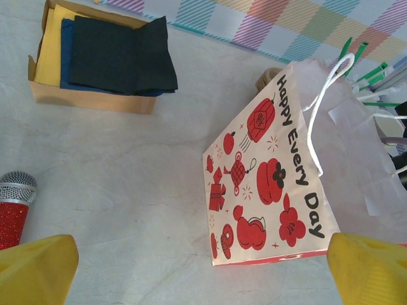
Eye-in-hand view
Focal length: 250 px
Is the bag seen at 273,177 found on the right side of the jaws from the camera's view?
Yes

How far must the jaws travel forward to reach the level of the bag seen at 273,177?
18.3 cm

